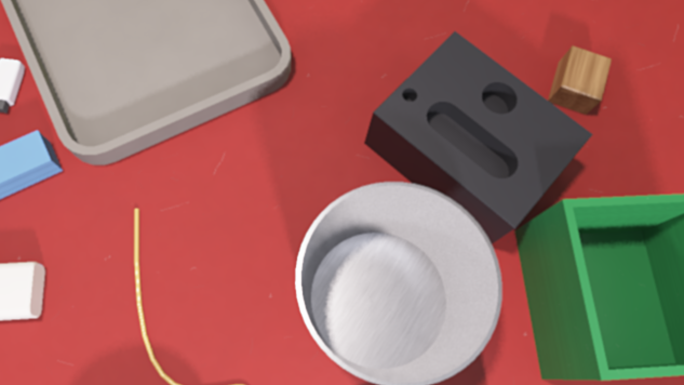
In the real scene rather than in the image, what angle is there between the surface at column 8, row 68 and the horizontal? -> 1°
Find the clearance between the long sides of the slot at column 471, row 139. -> 3 centimetres
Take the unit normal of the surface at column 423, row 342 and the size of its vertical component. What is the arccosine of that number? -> 0°
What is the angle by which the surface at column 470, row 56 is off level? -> 0°
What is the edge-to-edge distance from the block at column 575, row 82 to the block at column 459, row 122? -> 4 centimetres
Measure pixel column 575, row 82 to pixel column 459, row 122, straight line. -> 12 centimetres
